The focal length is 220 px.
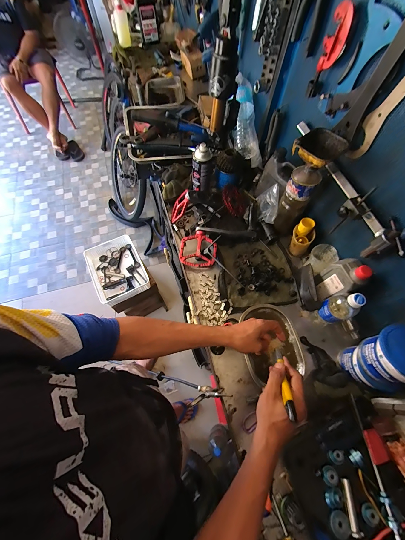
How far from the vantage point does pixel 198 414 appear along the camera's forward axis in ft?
4.089

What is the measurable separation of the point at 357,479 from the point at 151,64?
188.9 cm

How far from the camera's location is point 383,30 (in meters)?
0.375

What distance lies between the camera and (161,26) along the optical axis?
1.353 metres

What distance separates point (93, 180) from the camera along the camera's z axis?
2.024 m

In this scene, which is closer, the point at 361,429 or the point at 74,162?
the point at 361,429

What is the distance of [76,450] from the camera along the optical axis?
21.9 cm

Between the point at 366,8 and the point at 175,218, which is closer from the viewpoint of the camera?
the point at 366,8

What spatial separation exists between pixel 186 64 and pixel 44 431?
5.448 feet

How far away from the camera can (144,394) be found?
51.5cm

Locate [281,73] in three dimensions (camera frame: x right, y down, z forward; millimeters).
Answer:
(231, -574, 630)

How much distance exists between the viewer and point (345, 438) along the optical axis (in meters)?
0.461

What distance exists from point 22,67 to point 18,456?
2.735 m

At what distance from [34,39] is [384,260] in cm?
282.1

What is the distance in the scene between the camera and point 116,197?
6.148ft

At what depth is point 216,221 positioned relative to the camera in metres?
0.778

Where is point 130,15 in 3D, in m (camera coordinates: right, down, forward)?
(-0.491, -1.739, 1.474)

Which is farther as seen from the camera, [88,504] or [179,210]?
[179,210]

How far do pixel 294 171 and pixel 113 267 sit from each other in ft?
3.193

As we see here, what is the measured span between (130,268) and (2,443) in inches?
39.63

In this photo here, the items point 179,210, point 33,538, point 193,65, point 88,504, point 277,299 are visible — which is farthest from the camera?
point 193,65

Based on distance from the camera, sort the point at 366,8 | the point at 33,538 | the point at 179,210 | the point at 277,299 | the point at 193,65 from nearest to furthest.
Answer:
1. the point at 33,538
2. the point at 366,8
3. the point at 277,299
4. the point at 179,210
5. the point at 193,65

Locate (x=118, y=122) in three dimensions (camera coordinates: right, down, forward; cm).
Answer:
(-73.8, -128.7, 188.6)
